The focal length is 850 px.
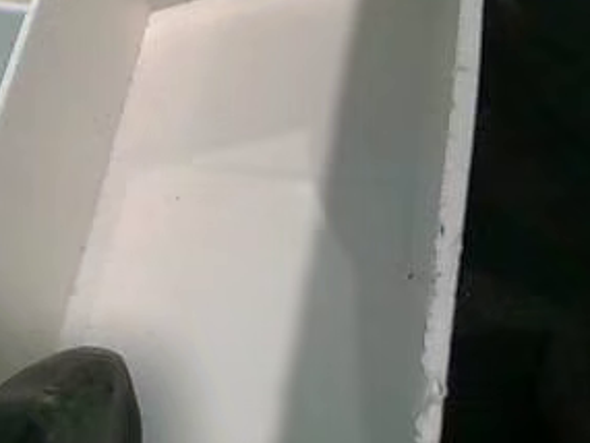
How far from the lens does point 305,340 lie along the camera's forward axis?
0.105 meters

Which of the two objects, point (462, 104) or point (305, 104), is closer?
point (462, 104)

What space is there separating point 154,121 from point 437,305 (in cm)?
6.9

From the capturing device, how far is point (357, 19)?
136mm

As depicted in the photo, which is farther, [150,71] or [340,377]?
[150,71]

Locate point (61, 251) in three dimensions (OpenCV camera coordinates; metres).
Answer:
(-0.033, 0.004, 0.117)

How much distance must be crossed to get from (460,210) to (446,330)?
0.013 metres

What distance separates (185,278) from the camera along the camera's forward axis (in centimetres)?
11.3

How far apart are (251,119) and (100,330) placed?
4.1 centimetres

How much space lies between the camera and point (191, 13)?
0.473ft

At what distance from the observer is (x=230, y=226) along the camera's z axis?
0.117 meters

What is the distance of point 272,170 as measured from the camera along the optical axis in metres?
0.122

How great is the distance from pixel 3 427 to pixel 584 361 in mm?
63

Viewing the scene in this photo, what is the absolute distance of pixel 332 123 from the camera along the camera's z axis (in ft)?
0.410

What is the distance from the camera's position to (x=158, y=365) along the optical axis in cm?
10.5

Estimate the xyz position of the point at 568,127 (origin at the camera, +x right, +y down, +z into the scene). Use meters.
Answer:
(0.037, -0.013, 0.116)

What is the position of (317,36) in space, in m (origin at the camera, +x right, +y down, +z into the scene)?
(0.004, -0.030, 0.136)

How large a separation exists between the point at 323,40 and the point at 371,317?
52 mm

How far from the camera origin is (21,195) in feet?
0.376
